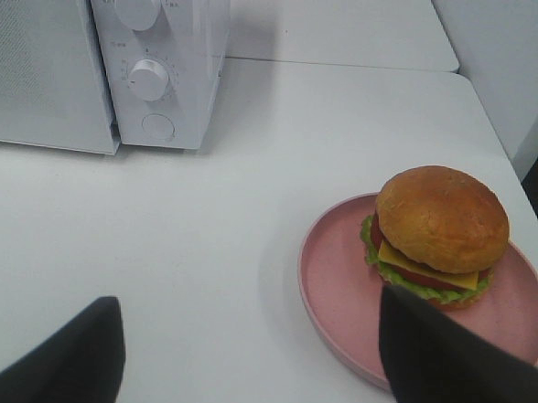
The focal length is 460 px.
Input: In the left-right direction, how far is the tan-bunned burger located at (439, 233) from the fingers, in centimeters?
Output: It comes to 14.9 centimeters right.
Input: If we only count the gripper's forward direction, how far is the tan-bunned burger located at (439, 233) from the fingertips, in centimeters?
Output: Approx. 22.5 centimeters.
